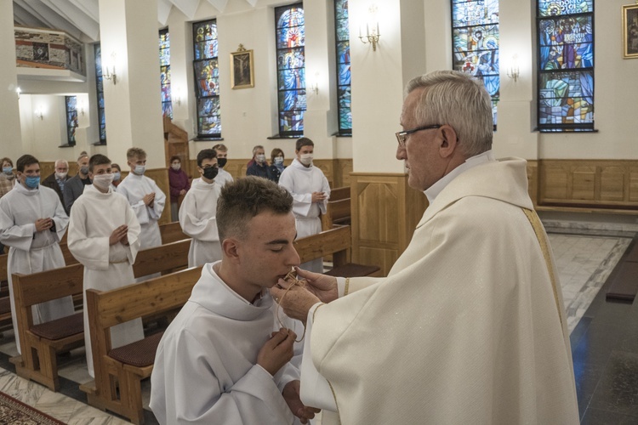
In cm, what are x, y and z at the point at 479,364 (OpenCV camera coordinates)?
(40, 38, 155)

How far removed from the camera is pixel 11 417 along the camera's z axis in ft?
14.5

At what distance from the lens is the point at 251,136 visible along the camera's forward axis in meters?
16.2

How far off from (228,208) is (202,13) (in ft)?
51.3

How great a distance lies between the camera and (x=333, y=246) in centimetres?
709

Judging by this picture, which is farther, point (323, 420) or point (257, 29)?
point (257, 29)

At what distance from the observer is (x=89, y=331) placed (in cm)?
472

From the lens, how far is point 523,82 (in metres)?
12.2

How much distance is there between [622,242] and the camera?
10.4 metres

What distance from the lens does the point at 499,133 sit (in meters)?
12.5

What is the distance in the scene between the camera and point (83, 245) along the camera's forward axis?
5.04 meters

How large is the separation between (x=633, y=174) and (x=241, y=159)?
9.33m

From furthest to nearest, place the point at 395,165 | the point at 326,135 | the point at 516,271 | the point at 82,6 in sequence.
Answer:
the point at 82,6 → the point at 326,135 → the point at 395,165 → the point at 516,271

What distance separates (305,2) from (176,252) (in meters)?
9.92

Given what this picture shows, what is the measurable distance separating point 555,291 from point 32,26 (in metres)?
18.0

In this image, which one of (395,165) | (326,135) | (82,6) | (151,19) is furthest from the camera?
(82,6)

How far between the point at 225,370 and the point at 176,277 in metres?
3.03

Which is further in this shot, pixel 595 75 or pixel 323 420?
pixel 595 75

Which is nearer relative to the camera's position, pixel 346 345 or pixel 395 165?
pixel 346 345

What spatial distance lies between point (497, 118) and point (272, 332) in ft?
37.2

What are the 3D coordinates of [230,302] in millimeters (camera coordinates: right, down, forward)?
(-276, 281, 1935)

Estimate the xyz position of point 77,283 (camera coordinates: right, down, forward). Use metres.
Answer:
(-2.17, 0.64, 5.55)

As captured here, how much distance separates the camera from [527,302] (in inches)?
64.2
